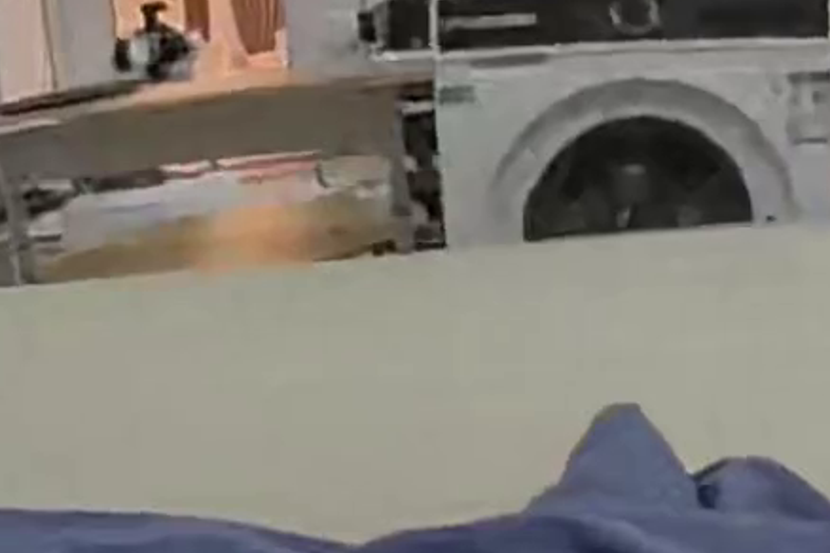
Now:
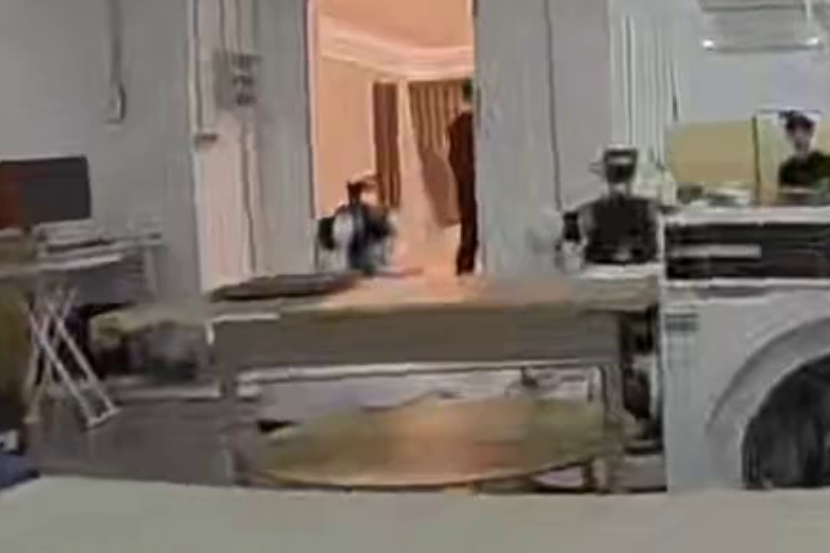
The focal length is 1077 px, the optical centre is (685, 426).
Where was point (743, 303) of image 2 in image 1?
[520, 72]
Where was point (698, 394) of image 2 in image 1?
[476, 164]
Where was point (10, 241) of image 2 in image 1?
out of view
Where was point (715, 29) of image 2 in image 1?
out of view
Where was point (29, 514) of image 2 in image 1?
out of view
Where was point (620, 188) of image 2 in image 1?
out of view
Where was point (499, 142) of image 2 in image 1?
out of view
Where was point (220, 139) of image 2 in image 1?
out of view
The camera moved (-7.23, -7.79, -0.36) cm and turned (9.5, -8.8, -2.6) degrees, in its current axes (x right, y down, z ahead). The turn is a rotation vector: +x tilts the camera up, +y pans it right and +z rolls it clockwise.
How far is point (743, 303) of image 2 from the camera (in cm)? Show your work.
Same point in image 1: (520, 72)
Lens distortion: too large to triangulate
Estimated depth ≈ 156.5 cm
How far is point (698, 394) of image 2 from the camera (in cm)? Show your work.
Same point in image 1: (476, 164)
Lens distortion: too large to triangulate
Estimated depth ≈ 161.1 cm
